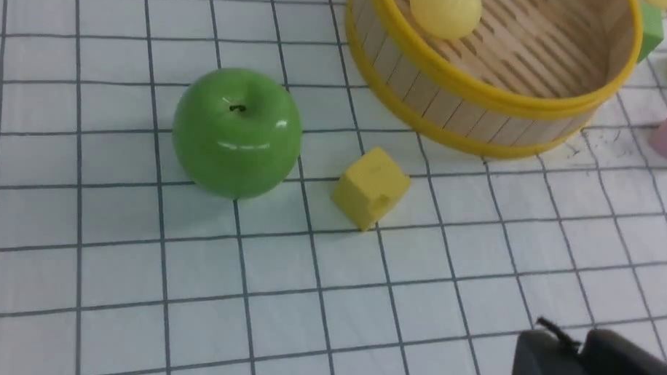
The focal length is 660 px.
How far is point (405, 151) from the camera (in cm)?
49.8
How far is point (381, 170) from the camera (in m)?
0.438
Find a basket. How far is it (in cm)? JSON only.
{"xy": [478, 101], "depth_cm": 44.3}
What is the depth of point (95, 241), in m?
0.403
